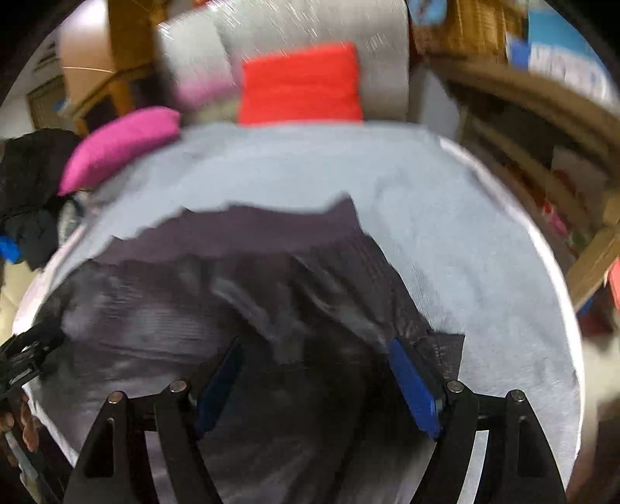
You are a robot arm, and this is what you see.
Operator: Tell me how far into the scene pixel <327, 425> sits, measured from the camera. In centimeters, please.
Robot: Pixel <327, 425> sits about 11.3 centimeters away.
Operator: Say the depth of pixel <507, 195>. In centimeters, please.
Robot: It's 29.7 centimeters away.
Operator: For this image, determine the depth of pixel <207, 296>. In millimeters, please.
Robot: The camera is 168 millimeters from pixel <207, 296>.
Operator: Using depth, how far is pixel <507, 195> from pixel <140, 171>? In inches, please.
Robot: I'd say 31.3 inches.
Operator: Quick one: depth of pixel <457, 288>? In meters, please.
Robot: Depth: 0.218 meters.
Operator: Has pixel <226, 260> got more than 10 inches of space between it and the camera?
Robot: no
